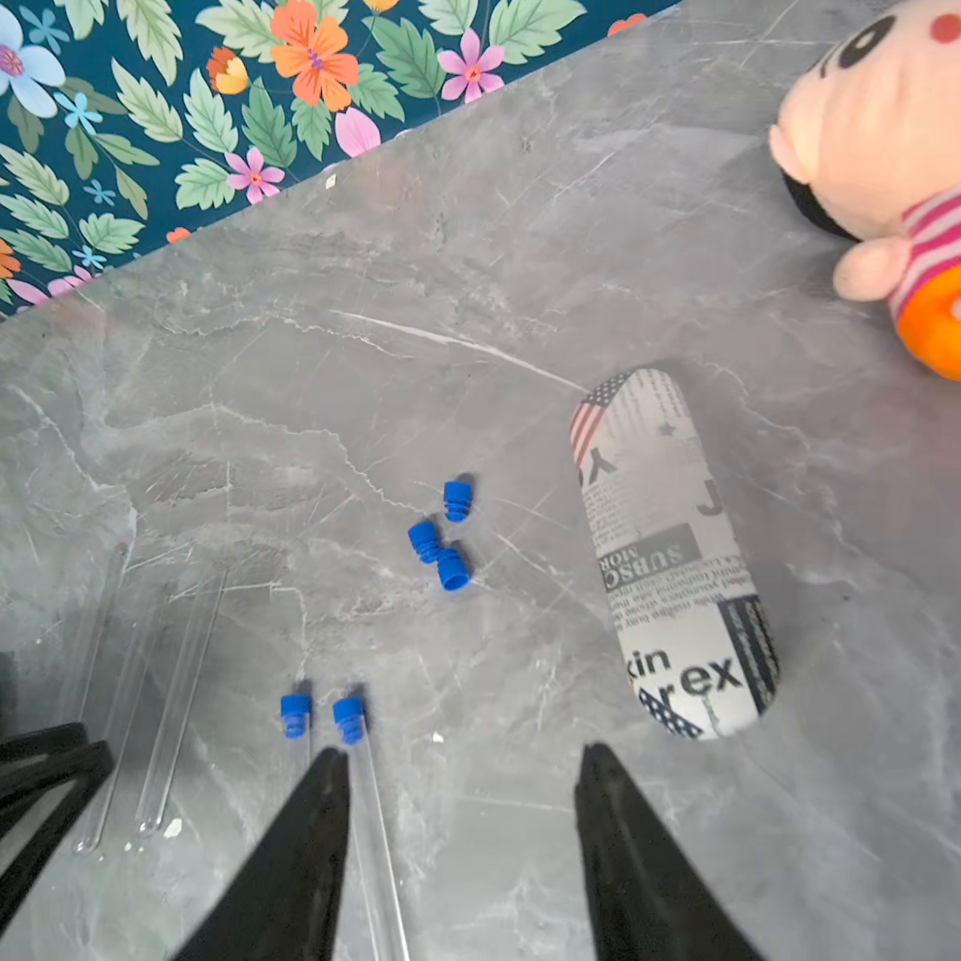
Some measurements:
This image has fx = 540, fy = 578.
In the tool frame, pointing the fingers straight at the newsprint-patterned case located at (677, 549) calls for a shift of 95 millimeters to the right and 41 millimeters down.
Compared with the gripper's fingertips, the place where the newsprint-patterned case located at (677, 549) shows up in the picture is higher.
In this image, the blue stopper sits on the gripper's left.
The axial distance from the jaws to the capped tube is 101 millimeters.
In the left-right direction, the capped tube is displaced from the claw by 36 millimeters to the left.
